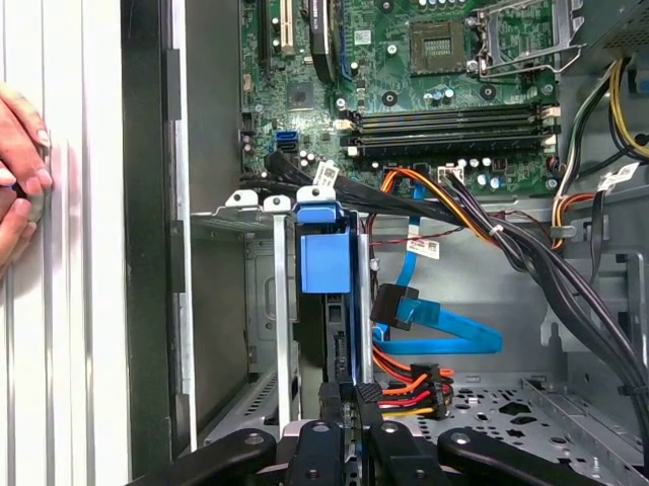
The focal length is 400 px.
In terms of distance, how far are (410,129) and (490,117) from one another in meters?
0.060

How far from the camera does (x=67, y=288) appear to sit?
0.371 metres

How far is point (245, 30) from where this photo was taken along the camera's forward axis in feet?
1.092

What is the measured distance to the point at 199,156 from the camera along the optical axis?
231 millimetres

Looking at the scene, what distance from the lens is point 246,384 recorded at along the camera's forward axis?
0.333 metres

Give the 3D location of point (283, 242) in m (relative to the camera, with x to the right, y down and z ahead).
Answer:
(-0.018, -0.002, 0.186)

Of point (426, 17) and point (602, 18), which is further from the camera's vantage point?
point (426, 17)

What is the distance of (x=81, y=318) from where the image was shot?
36.9 centimetres

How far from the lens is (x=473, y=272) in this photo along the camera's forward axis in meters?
0.327

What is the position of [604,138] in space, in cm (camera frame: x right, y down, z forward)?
(21.8, -8.4, 30.6)

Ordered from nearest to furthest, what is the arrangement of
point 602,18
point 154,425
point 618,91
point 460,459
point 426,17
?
point 460,459 → point 154,425 → point 602,18 → point 618,91 → point 426,17

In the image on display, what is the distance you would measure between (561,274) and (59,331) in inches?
16.28

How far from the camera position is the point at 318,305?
18.5cm

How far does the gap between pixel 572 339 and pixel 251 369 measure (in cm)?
24.1

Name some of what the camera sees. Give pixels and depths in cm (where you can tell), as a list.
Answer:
- flat blue data cable (475, 339)
- disk (325, 259): 18.1 cm
- motherboard (406, 91): 31.8 cm
- metal drive cage (282, 312): 18.6 cm

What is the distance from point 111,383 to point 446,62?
1.311 ft

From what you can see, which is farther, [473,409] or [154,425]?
[473,409]

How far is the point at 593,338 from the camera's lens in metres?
0.197
